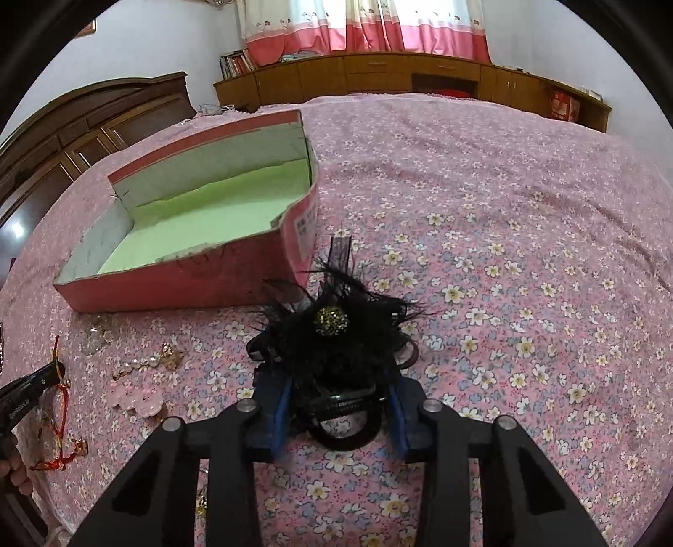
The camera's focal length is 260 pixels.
[INFO] the open pink box @ x=202, y=278 z distance from camera: 13.3 centimeters
[INFO] true distance the open pink box @ x=202, y=278 to the black feathered hair clip @ x=337, y=337: 8.7 centimeters
[INFO] spatial distance the point at x=320, y=477 to the point at x=160, y=282: 14.1 centimeters
[INFO] 3D dist the point at x=372, y=476 to the point at x=302, y=231: 13.0 centimeters
[INFO] the black feathered hair clip @ x=337, y=337 depth value: 10.3 centimeters
[INFO] nearer of the point at x=160, y=282 and the point at x=432, y=86: the point at x=160, y=282
[INFO] the point at x=320, y=477 camera depth: 8.9 centimeters
[INFO] which farther the point at x=538, y=230 or the point at x=312, y=141: the point at x=312, y=141
